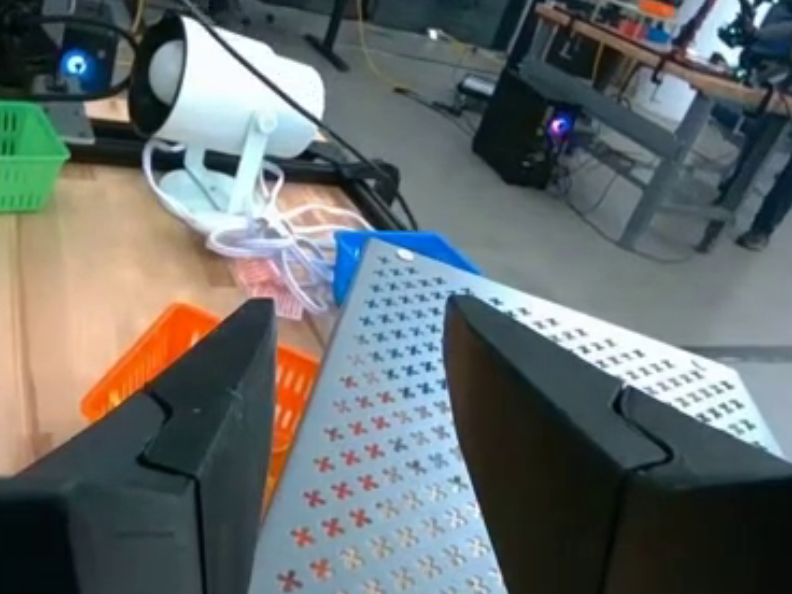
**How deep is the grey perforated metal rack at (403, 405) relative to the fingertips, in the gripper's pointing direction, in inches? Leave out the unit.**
6.1

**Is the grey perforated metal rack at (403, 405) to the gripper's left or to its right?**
right

